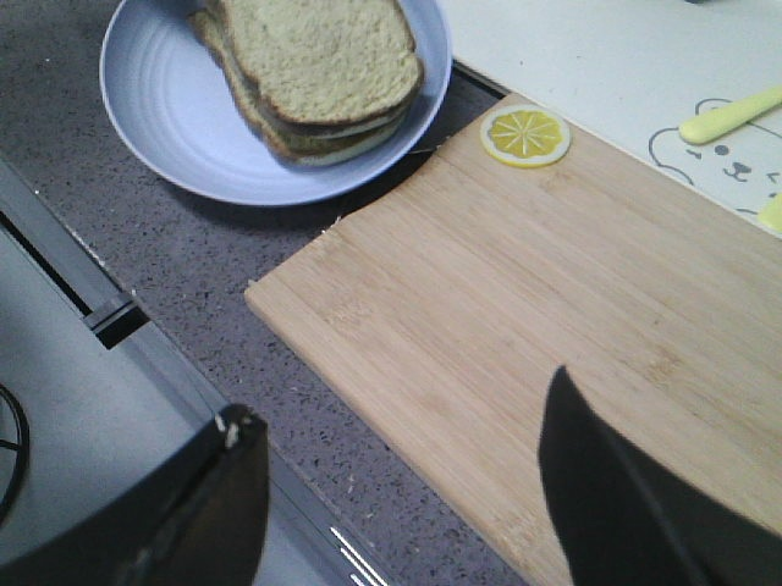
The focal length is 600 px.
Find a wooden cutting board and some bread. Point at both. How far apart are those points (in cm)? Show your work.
Wooden cutting board: at (438, 308), depth ≈ 32.3 cm
Bread: at (332, 67), depth ≈ 38.1 cm
Gap in the image plane ≈ 16.1 cm
Depth gap = 38.1 − 32.3 = 5.8 cm
Total distance = √(gap in the image plane² + depth gap²) = √(16.1² + 5.8²) = 17.1 cm
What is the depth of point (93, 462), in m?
1.146
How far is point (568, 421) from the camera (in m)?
0.100
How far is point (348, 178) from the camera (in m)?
0.381
